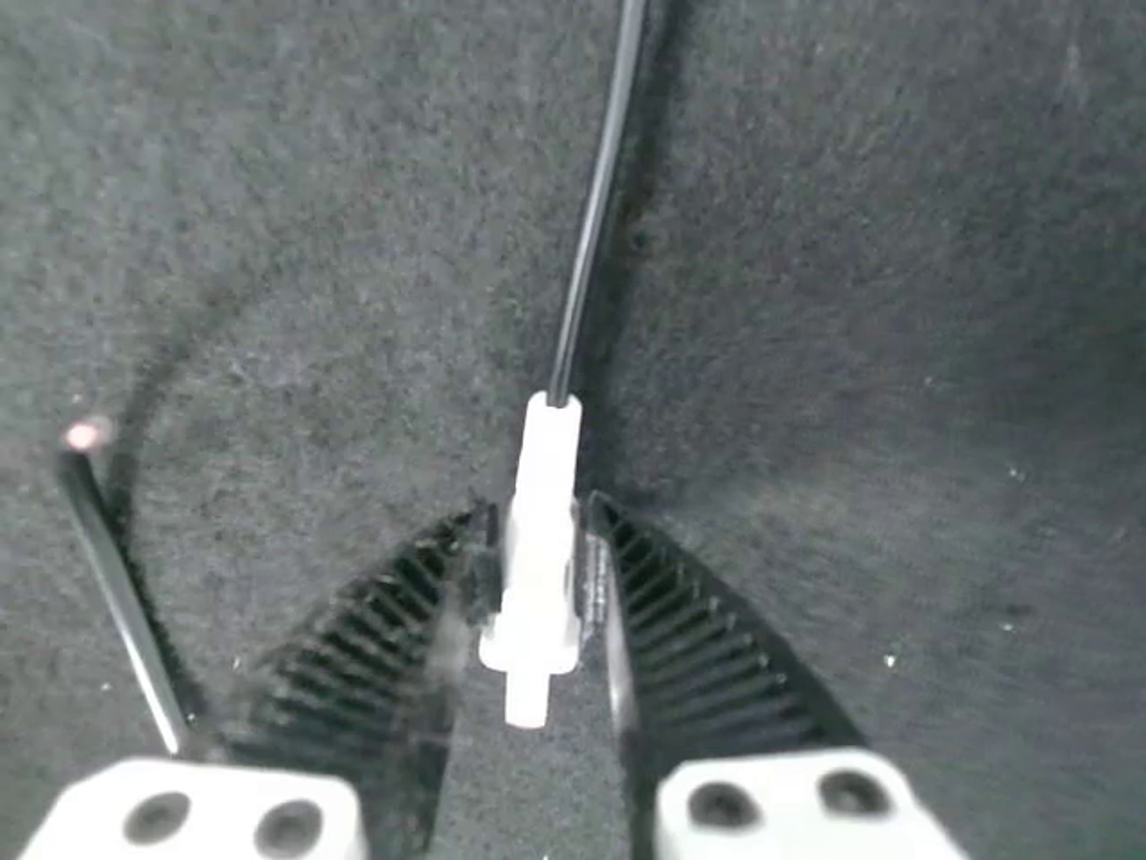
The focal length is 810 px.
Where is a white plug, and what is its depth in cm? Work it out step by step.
Position in the image: (530, 644)
Endpoints: (514, 724), (578, 404)
Apparent span = sqrt((578 - 514)^2 + (724 - 404)^2) = 326 px
True span: about 5.3 cm
Depth = focal length * true span / apparent span = 810 * 5.3 / 326 = 13.2 cm
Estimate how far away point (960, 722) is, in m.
0.14
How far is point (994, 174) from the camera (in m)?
0.10
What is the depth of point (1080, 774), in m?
0.15
